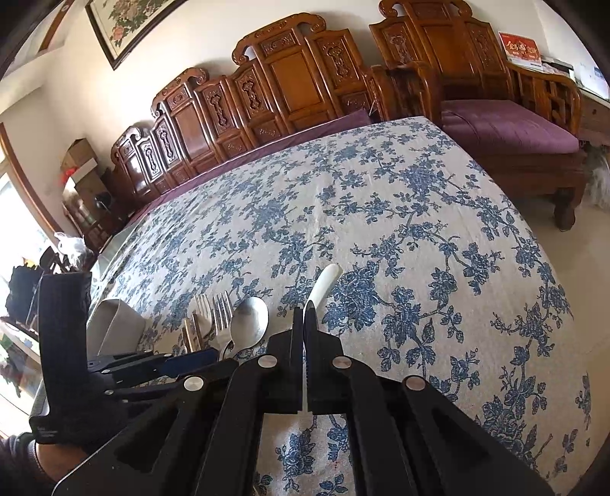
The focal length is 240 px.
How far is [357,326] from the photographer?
0.178 m

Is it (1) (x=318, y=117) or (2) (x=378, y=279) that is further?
(1) (x=318, y=117)

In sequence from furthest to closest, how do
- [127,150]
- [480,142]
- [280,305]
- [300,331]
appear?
1. [127,150]
2. [480,142]
3. [280,305]
4. [300,331]

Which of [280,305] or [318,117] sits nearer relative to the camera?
[280,305]

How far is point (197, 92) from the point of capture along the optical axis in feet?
3.377

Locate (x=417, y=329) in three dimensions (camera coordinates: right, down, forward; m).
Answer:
(0.085, 0.054, 0.155)

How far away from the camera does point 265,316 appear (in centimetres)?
21.6

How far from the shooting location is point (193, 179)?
4.248 ft

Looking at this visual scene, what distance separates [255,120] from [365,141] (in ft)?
3.032

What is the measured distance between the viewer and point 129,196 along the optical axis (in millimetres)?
1610

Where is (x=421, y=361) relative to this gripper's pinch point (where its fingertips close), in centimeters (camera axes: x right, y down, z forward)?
(8.1, 3.6, 0.9)

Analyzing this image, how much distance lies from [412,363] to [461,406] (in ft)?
0.165

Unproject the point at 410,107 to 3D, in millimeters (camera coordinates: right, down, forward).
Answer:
(350, -488, 594)

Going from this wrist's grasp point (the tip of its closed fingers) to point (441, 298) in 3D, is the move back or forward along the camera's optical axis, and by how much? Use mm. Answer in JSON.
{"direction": "forward", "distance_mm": 33}

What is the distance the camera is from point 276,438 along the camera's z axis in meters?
0.134

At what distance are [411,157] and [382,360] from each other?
305 mm

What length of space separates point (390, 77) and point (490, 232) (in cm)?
51.6

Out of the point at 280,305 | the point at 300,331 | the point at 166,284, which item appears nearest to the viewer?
the point at 300,331

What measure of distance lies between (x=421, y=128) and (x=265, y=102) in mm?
952

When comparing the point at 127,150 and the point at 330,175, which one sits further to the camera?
the point at 127,150

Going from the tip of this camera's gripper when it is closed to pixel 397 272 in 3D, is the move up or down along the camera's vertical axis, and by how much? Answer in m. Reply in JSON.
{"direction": "up", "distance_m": 0.023}

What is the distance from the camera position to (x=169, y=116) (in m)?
1.143

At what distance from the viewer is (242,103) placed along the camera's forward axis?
1049 mm

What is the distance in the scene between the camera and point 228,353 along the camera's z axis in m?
0.205

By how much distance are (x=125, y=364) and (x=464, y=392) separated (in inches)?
10.14

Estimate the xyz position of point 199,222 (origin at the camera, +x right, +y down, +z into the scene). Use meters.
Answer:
(-0.216, -0.072, 0.450)

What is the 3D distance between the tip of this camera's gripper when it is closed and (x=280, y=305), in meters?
0.098
